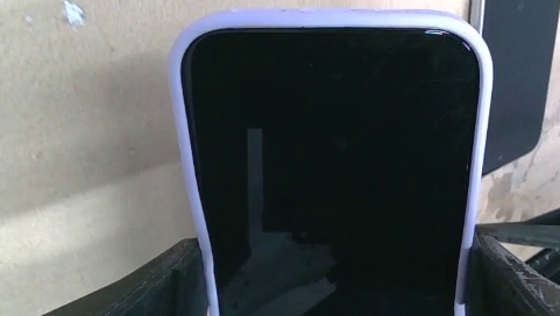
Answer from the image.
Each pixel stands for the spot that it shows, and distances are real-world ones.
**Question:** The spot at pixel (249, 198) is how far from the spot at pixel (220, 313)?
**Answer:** approximately 1.6 inches

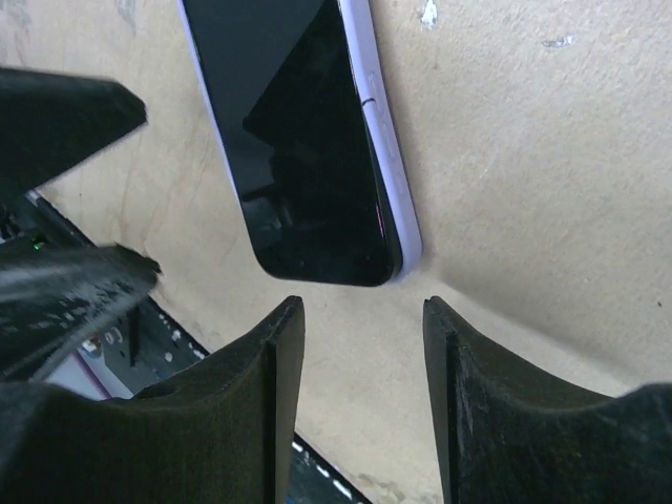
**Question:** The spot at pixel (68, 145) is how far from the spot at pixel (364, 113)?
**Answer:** approximately 3.6 inches

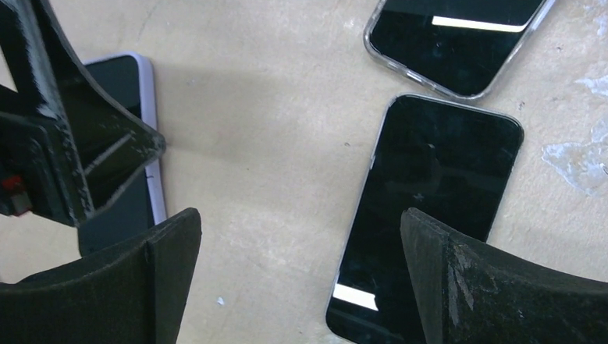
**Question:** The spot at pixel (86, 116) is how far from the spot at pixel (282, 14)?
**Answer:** approximately 5.0 inches

